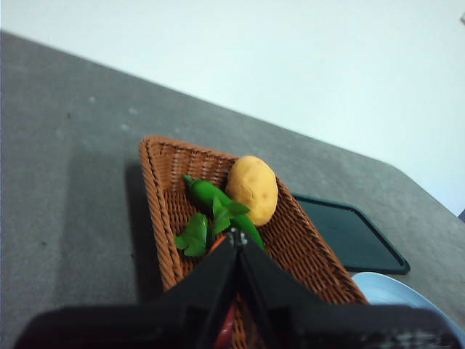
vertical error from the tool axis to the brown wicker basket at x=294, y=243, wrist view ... down by 5 inches
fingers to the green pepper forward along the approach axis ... 9 inches
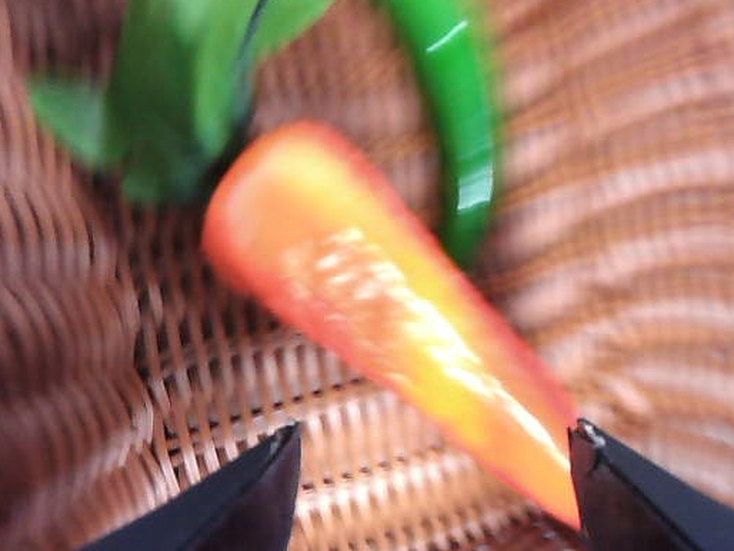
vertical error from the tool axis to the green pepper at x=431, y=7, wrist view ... up by 3 inches
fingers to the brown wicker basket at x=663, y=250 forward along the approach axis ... 3 inches
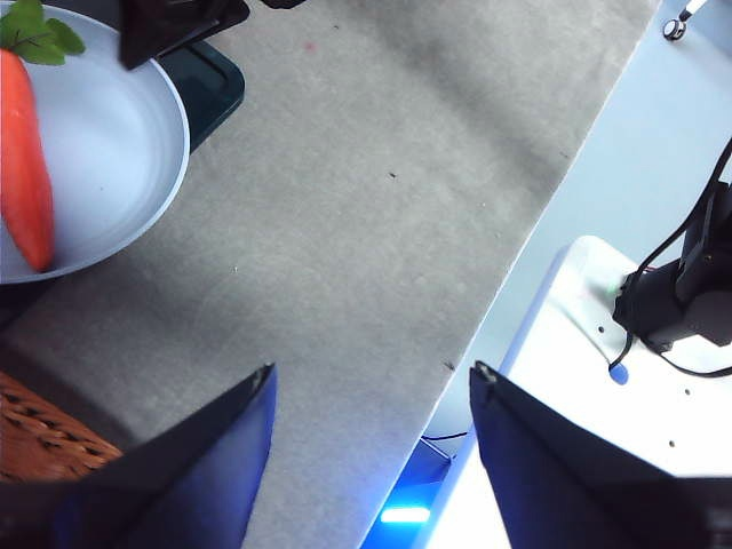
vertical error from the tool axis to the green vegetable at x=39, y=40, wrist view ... up by 4 inches
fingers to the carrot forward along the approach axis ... 7 inches
